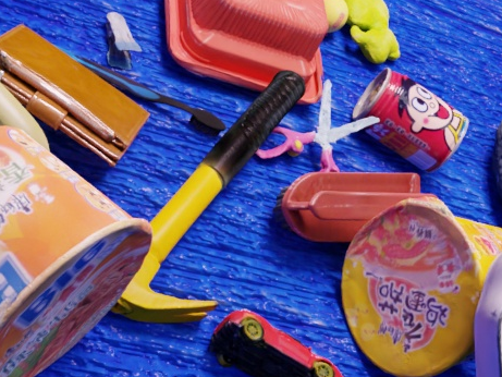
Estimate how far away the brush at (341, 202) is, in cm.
84.7
